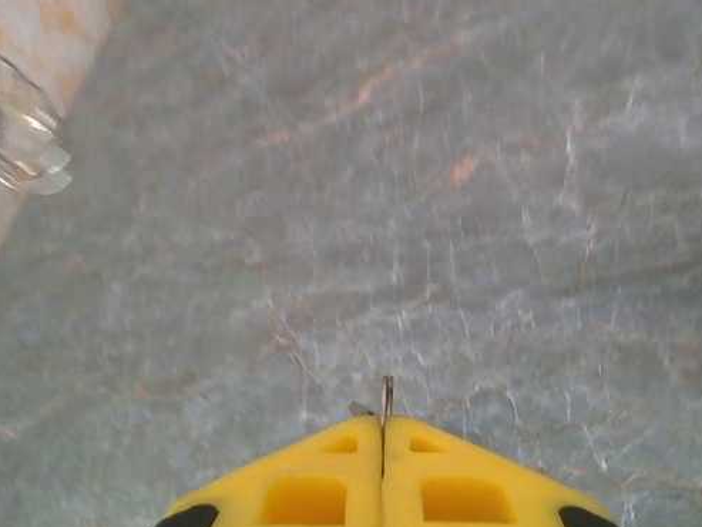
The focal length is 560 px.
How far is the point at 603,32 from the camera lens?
29.7 cm

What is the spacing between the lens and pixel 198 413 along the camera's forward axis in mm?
362

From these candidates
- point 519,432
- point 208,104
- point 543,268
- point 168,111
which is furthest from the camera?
point 168,111

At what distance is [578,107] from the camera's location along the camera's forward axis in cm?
28.8

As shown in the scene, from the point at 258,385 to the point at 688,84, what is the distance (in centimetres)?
28.6

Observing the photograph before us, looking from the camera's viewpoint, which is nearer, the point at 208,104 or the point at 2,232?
the point at 208,104

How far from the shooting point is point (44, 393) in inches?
18.35

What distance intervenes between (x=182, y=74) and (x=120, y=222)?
0.160 m

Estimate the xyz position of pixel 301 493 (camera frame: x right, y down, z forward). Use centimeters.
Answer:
(-0.6, 2.9, 7.3)

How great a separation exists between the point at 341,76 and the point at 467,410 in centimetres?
26.3

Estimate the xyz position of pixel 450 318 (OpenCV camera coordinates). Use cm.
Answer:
(5.1, 2.8, 28.6)

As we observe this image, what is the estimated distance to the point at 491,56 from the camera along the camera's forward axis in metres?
0.335

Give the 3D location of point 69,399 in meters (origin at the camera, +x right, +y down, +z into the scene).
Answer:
(-0.216, 0.104, 0.445)

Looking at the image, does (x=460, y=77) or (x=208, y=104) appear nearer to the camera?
(x=460, y=77)

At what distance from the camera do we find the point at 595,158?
0.272 m

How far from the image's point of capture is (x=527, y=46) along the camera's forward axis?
323 millimetres

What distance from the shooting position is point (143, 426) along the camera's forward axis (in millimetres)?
385

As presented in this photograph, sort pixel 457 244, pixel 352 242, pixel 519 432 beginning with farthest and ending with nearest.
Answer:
pixel 352 242 → pixel 457 244 → pixel 519 432

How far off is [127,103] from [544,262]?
1.608ft

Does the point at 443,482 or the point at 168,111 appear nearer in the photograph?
the point at 443,482

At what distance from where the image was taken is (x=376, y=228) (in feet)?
1.102

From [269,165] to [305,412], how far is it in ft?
0.617
